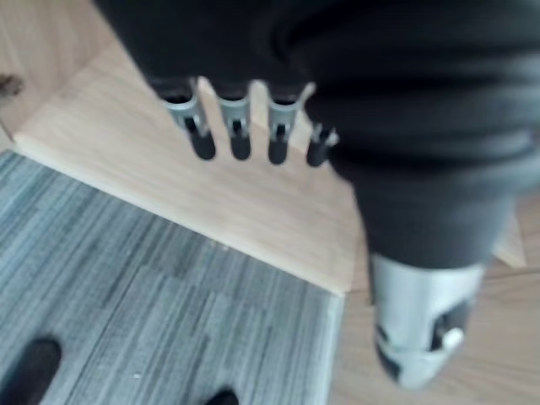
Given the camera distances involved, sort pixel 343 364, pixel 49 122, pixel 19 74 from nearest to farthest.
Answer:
pixel 19 74
pixel 49 122
pixel 343 364

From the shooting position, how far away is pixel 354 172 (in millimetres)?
60

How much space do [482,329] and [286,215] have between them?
449 millimetres

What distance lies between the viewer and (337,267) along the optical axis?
71.4 centimetres

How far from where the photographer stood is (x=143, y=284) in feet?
1.744

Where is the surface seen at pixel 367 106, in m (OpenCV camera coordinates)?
(0.022, -0.024, 0.060)

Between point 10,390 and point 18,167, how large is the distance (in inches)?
15.32

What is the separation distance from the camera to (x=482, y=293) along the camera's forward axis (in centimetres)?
43.4

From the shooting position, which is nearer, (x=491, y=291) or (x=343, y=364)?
(x=491, y=291)

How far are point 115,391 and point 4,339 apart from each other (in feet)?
0.659

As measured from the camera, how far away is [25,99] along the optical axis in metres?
0.429

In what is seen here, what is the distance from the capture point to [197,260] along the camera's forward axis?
1.969ft

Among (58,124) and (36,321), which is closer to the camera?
(36,321)

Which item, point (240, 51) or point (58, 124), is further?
point (58, 124)

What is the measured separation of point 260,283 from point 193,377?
23.9cm

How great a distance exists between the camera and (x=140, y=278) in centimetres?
53.3

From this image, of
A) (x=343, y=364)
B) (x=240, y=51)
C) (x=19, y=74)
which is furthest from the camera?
(x=343, y=364)

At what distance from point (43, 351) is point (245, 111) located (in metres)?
0.561

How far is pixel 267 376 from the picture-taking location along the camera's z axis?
58.9 centimetres

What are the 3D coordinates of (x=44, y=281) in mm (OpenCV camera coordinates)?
(-420, 135, 461)

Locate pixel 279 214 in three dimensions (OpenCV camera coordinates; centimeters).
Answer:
(0.9, 1.8, 67.5)

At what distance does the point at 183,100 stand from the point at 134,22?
0.049 metres

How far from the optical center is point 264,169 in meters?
0.692
